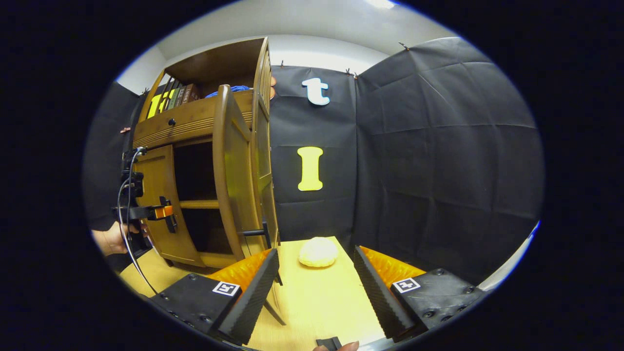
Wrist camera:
<question>Is the spot at pixel x=334, y=182 farther from the camera than the spot at pixel x=310, y=298, or is it the other way around?</question>
<answer>the spot at pixel x=334, y=182</answer>
<question>How far off is the spot at pixel x=388, y=277 from whoever took this picture?</question>
<answer>approximately 0.077 m</answer>
<question>Please report the distance between the lens and the spot at pixel x=319, y=214.</question>
<answer>approximately 1.085 m</answer>
<question>How far away does the spot at pixel x=363, y=210 sit from the point where this was shot?</question>
<answer>approximately 1.070 m</answer>
<question>Is the spot at pixel x=328, y=78 more in the foreground than the spot at pixel x=417, y=244?</question>
<answer>no</answer>
<question>If you stretched a string from the spot at pixel x=388, y=277 straight to the spot at pixel x=319, y=214, how long would it be?</question>
<answer>approximately 1.030 m</answer>
